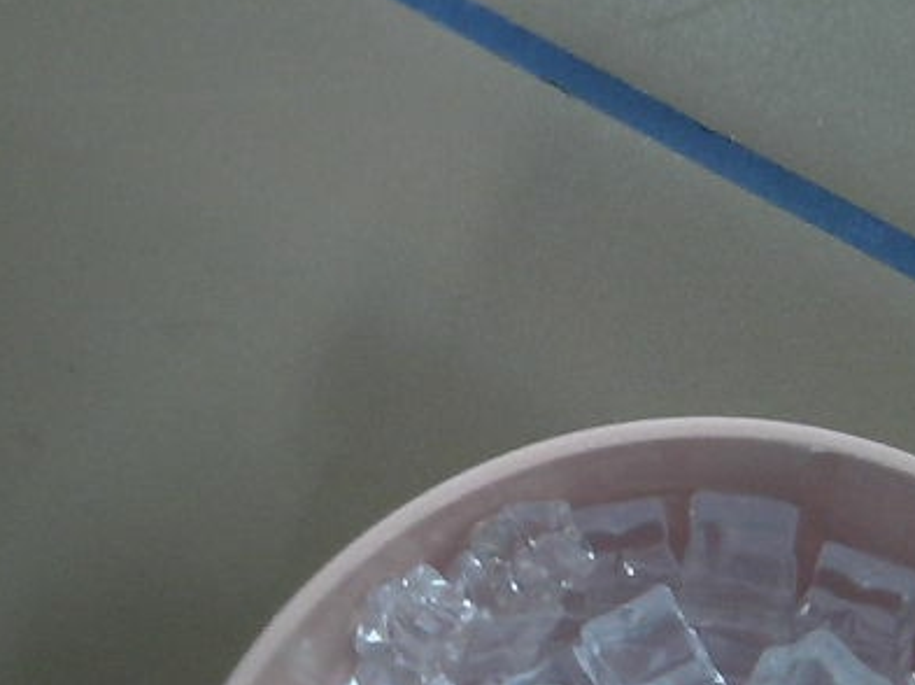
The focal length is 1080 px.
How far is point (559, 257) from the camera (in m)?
0.288
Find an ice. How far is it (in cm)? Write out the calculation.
Location: (860, 595)
Edges: (850, 647), (883, 560)
Apparent size = √((883 - 850)² + (647 - 560)²) = 93 px
Real size ≈ 2.0 cm
Distance from the camera = focal length · real size / apparent size = 1080 · 2.0 / 93 = 23.2 cm
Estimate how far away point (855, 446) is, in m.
0.188
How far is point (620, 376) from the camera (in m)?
0.287
